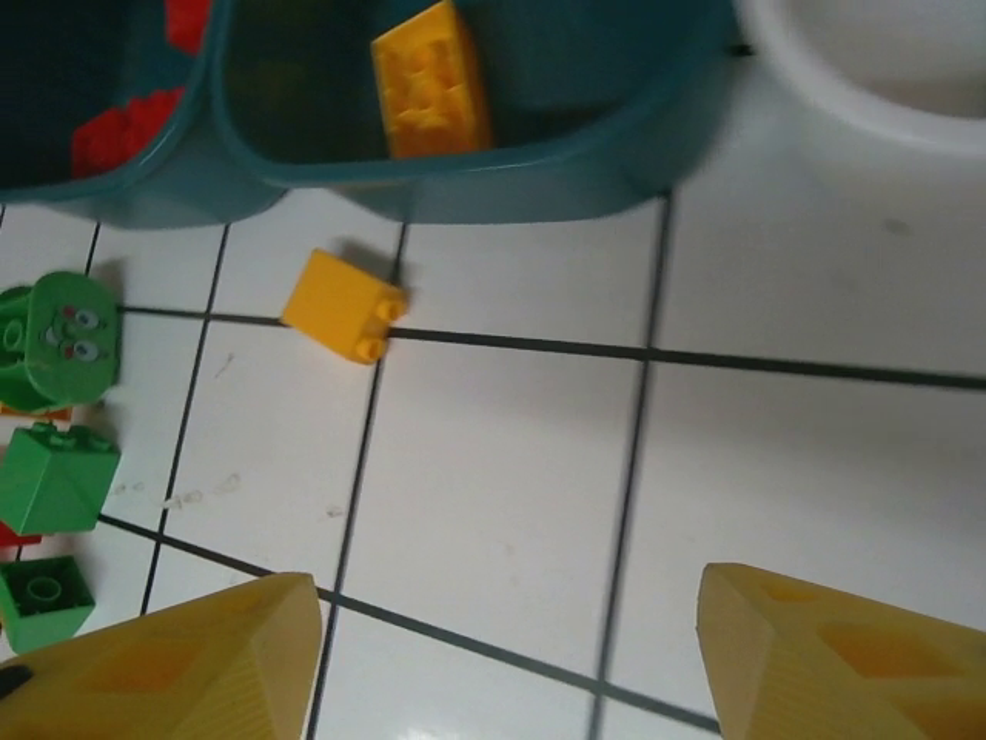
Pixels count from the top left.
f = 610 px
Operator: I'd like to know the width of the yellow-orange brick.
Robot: ~1.7 inches
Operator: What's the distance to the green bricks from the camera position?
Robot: ~10.3 inches
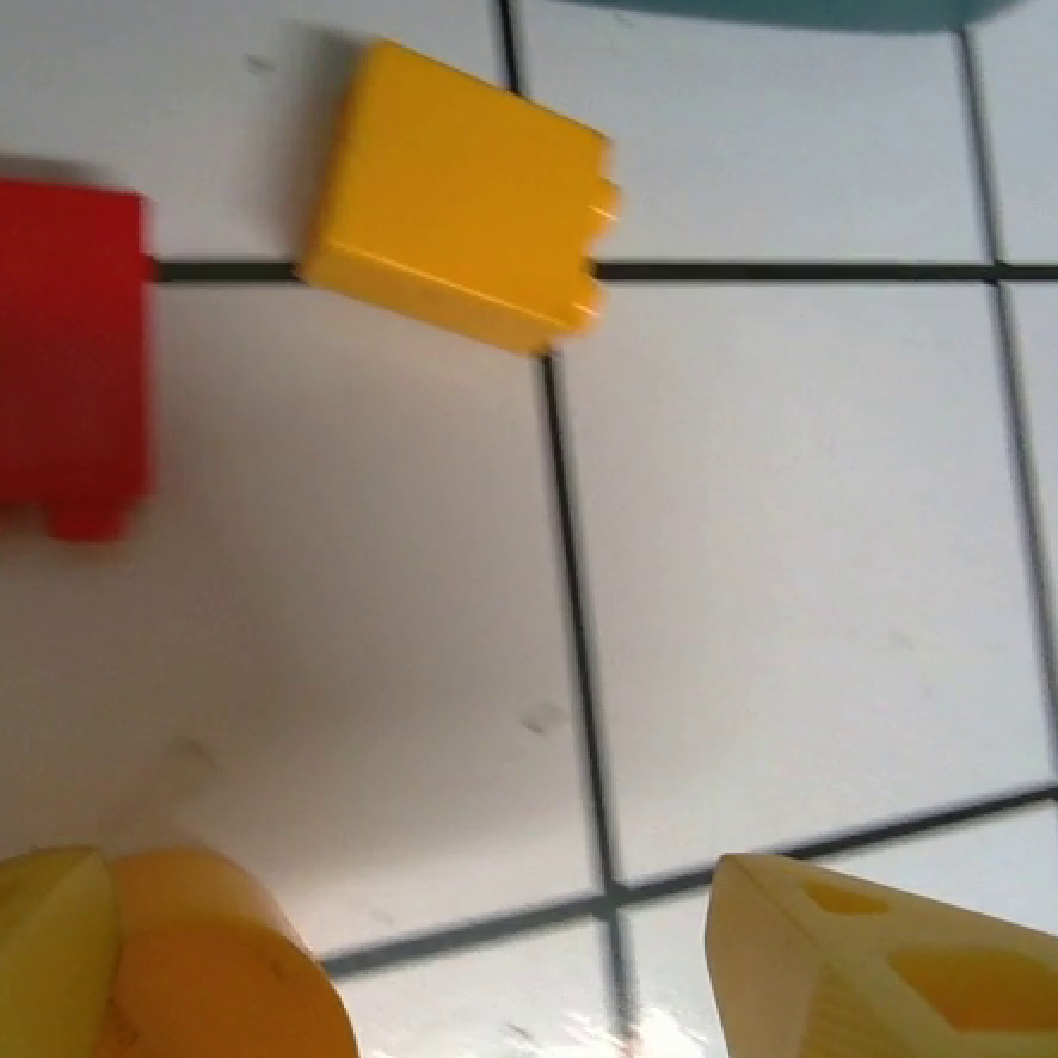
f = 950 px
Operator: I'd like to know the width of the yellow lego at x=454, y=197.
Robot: ~1.5 inches
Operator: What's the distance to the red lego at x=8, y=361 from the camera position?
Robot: ~4.4 inches
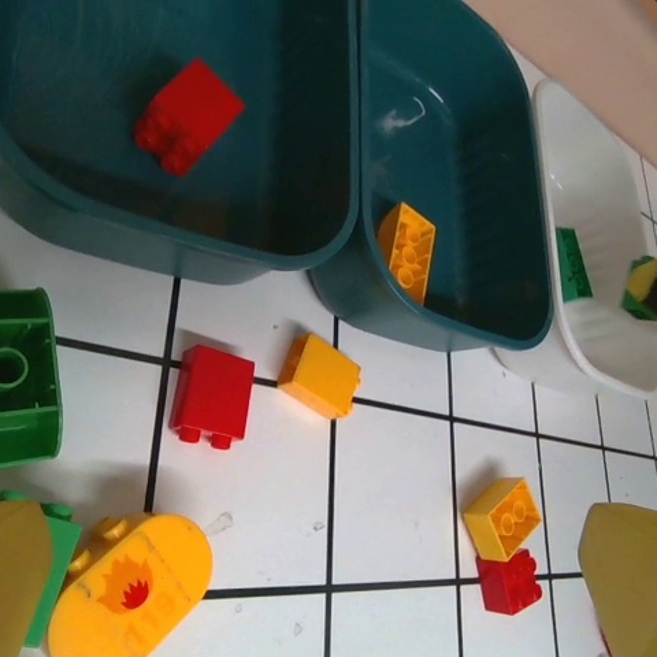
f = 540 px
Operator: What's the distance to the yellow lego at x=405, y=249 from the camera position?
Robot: ~13.5 inches
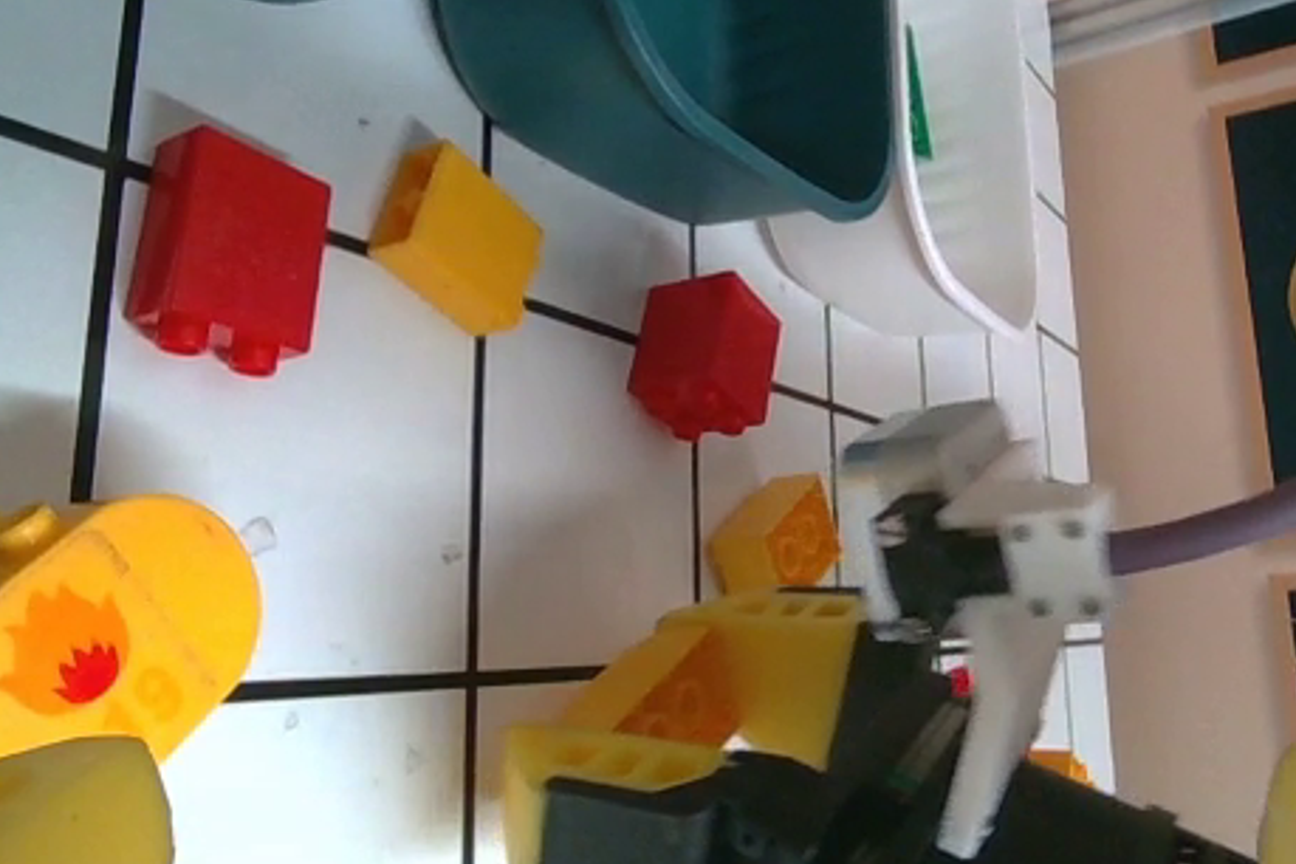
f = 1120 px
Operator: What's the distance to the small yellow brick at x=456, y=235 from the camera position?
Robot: ~10.6 inches
